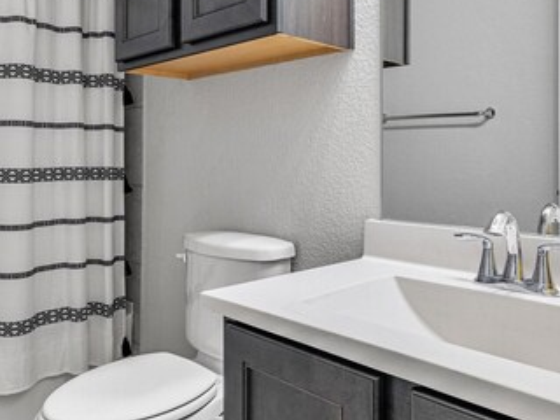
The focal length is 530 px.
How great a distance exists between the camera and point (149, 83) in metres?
2.10

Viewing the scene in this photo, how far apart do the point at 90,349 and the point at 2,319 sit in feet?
1.29

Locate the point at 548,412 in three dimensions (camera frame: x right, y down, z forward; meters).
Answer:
(0.27, 0.20, 0.58)

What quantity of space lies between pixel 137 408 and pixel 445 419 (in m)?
0.87

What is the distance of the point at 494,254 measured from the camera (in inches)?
45.0

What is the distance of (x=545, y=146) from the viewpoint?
109 centimetres

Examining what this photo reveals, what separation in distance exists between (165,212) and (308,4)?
43.6 inches

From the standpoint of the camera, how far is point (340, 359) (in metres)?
0.79

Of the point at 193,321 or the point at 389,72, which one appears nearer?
the point at 389,72

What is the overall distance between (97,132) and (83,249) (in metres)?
0.47

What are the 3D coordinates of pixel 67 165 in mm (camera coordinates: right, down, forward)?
(-821, -173, 1972)

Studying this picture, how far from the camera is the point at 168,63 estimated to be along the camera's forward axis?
1587 mm

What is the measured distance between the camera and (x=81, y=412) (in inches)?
50.8

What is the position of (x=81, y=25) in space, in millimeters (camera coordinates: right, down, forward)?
(-790, -733, 1980)

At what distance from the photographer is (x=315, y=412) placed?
803mm

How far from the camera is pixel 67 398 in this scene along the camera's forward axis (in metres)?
1.35

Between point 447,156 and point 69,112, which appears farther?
point 69,112

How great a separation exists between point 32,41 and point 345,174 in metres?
1.28

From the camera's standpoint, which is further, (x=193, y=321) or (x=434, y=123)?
(x=193, y=321)

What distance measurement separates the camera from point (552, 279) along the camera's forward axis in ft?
3.42

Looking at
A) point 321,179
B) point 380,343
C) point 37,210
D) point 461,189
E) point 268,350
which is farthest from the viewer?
point 37,210

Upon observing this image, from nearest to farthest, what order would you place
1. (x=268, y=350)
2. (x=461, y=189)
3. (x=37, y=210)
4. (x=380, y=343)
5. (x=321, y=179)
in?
(x=380, y=343) → (x=268, y=350) → (x=461, y=189) → (x=321, y=179) → (x=37, y=210)

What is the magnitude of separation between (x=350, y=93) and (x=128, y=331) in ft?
4.84
